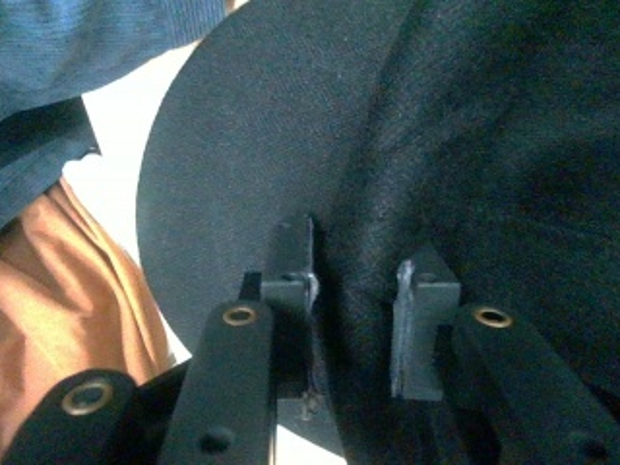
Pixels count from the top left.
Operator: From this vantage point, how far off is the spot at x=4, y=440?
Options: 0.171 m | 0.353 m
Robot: 0.353 m
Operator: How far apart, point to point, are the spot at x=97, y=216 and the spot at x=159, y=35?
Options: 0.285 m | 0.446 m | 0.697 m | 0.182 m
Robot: 0.182 m
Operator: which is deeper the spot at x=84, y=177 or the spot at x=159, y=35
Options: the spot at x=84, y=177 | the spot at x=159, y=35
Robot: the spot at x=84, y=177
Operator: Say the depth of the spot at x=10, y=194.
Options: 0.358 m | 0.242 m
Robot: 0.358 m
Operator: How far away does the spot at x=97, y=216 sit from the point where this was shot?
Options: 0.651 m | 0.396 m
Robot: 0.396 m
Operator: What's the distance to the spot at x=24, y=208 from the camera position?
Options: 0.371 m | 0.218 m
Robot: 0.371 m
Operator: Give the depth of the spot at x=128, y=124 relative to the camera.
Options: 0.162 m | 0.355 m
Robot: 0.355 m
